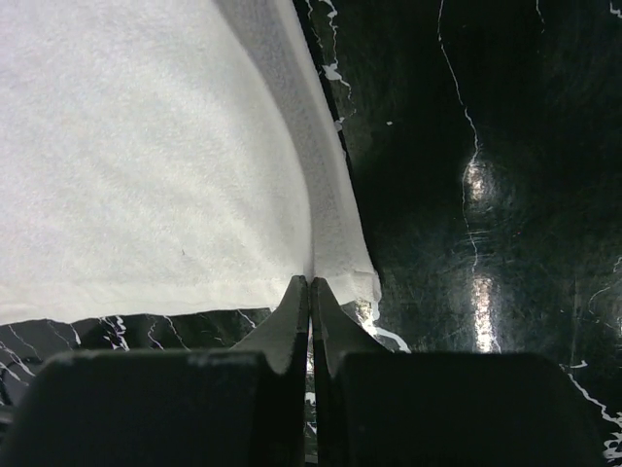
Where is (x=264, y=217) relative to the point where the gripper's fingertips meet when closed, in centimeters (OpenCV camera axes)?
(-1.8, -2.7, 0.2)

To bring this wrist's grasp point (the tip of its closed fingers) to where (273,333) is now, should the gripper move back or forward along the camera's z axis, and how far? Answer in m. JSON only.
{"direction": "back", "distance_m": 0.058}

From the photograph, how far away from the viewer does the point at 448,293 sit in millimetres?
157

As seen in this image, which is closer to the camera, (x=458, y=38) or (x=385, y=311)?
(x=458, y=38)

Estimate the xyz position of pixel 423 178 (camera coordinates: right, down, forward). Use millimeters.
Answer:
(37, -20, 130)

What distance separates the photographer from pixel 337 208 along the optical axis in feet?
0.475

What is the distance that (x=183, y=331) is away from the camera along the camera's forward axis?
0.754 feet

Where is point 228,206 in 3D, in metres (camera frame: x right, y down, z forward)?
(-0.034, -0.012, 0.153)

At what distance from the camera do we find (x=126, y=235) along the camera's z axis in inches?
7.02

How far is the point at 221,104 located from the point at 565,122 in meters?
0.106

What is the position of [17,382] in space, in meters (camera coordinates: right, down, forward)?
(-0.294, 0.143, 0.372)

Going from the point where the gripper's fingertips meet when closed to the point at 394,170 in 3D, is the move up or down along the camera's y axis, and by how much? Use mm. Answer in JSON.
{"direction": "up", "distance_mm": 43}

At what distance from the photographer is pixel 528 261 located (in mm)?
138

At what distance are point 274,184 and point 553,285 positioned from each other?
0.363 feet

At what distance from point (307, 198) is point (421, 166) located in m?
0.042

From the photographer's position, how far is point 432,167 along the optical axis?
127mm

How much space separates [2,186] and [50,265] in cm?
5.1

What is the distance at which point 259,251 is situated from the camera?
0.164 m

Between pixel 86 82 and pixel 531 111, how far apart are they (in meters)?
0.149

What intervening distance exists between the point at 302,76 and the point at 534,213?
0.088m

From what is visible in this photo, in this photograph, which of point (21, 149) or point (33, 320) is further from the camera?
point (33, 320)

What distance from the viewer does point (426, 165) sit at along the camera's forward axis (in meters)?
0.127

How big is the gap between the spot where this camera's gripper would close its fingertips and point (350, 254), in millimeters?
22

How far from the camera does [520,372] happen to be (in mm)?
33

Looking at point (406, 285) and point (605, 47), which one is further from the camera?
point (406, 285)

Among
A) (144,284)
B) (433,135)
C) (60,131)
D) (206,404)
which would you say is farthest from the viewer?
(144,284)

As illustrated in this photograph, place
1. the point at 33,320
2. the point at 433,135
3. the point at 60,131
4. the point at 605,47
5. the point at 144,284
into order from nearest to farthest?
the point at 605,47 → the point at 433,135 → the point at 60,131 → the point at 144,284 → the point at 33,320
